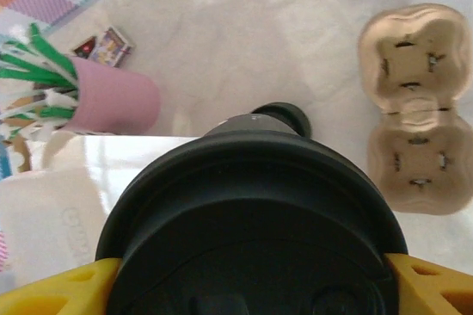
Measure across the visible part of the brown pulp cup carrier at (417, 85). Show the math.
Physical size ≈ 21.6 cm
Opposite edges: (412, 6), (426, 213)
Size in the image = √((426 - 412)² + (213 - 6)²) = 207 px
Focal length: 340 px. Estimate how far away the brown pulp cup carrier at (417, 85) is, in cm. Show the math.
Depth = focal length · physical size / size in the image = 340 · 21.6 / 207 = 35.5 cm
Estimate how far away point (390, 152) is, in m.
0.387
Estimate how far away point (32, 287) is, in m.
0.074
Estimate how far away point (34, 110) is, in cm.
40.2
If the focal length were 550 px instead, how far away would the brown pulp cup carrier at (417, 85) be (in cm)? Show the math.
Depth = focal length · physical size / size in the image = 550 · 21.6 / 207 = 57.4 cm
